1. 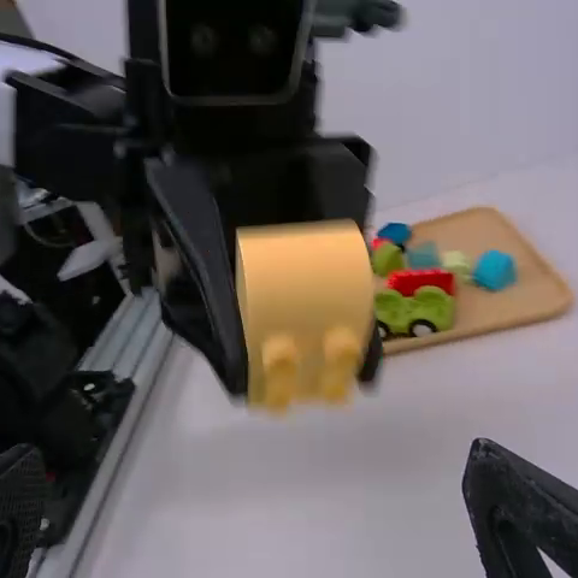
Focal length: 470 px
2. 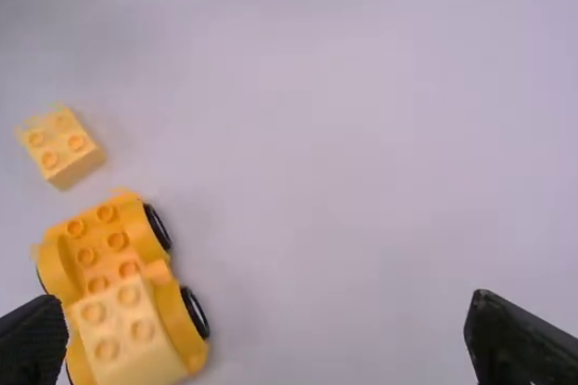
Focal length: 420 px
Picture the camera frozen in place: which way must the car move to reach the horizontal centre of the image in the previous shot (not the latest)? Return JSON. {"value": "left"}
